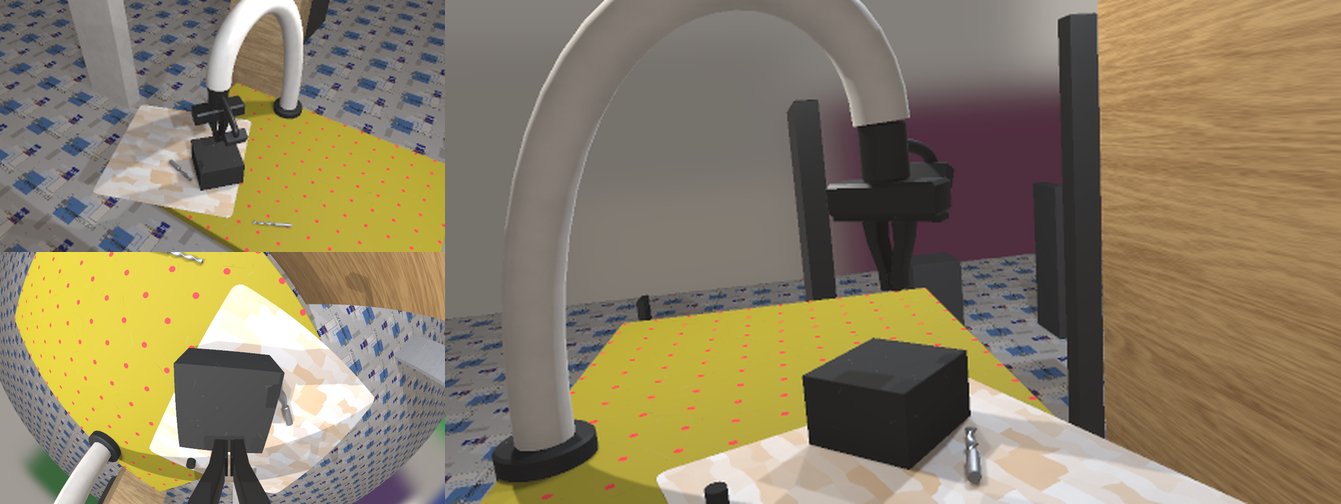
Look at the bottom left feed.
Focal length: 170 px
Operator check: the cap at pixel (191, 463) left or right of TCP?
left
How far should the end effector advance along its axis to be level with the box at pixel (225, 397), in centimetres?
It's 6.8 cm.
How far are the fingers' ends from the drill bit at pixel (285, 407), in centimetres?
That's about 16.2 cm.
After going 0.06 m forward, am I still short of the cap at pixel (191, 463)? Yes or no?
yes
